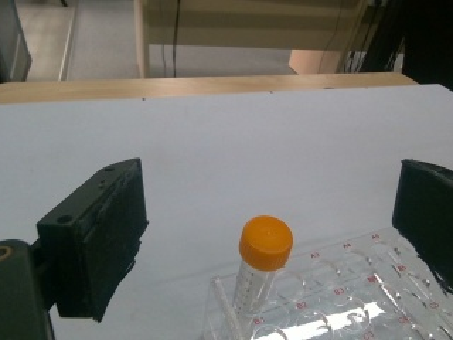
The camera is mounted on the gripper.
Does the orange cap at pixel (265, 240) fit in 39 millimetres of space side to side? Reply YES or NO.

YES

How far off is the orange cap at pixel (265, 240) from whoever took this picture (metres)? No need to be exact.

0.12 metres

